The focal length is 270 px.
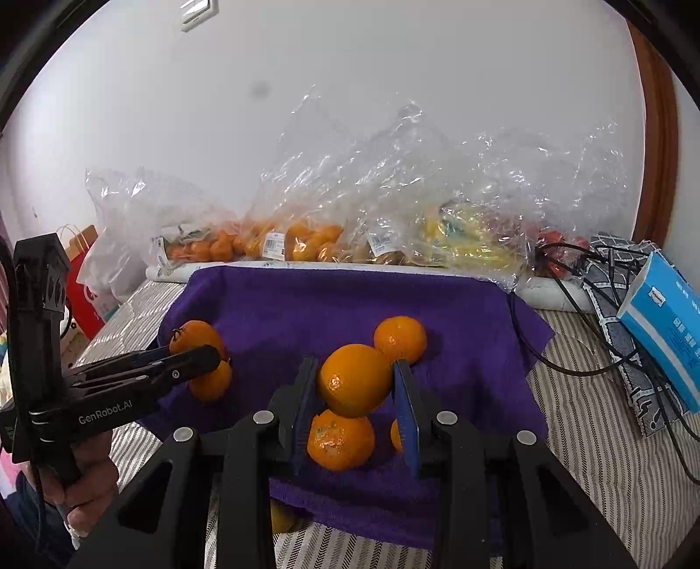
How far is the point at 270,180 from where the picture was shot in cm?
35.1

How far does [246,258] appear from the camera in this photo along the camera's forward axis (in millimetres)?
407

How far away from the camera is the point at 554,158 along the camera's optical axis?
0.808ft

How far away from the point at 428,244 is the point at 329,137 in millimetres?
195

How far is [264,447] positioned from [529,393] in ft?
0.49

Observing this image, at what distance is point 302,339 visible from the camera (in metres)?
0.25

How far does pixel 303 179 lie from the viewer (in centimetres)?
34.5

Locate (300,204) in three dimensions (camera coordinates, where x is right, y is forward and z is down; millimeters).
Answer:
(-77, 357, -131)

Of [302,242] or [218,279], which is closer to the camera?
[218,279]

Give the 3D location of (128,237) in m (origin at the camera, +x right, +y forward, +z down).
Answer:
(-0.380, 0.323, -0.101)

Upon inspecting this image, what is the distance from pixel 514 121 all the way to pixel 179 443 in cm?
45.8

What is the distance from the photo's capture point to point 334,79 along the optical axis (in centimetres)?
29.3

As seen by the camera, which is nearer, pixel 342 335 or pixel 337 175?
pixel 342 335

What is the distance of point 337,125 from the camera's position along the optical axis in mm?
292

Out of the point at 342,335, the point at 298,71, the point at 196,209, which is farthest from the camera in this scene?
the point at 196,209

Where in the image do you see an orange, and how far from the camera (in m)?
(341, 440), 0.136 m

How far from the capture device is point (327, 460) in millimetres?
135

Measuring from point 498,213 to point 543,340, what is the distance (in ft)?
0.46
